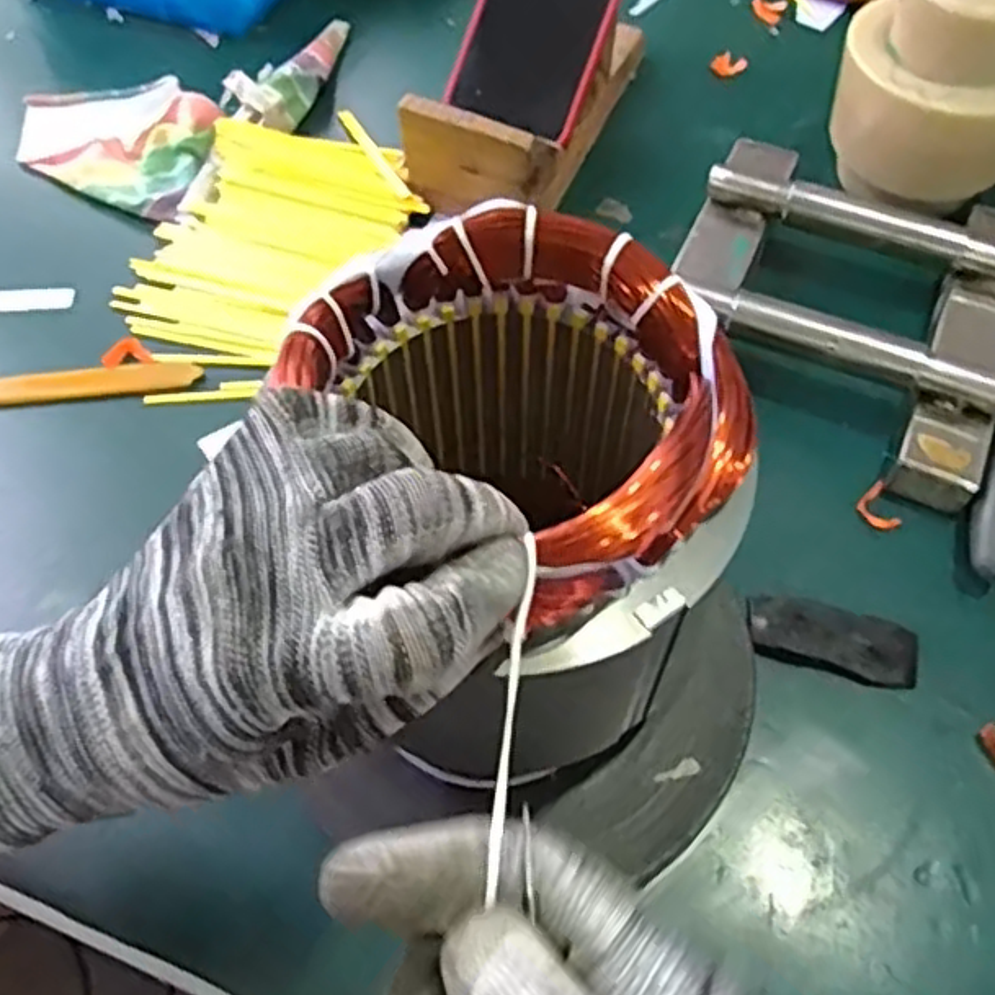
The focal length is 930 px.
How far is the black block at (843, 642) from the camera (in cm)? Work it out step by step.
Edges: (747, 617), (918, 664)
Actual size ≈ 7.8 cm
Apparent size = √((918 − 747)² + (664 − 617)²) = 177 px
Distance = focal length × actual size / apparent size = 930 × 7.8 / 177 = 41.0 cm
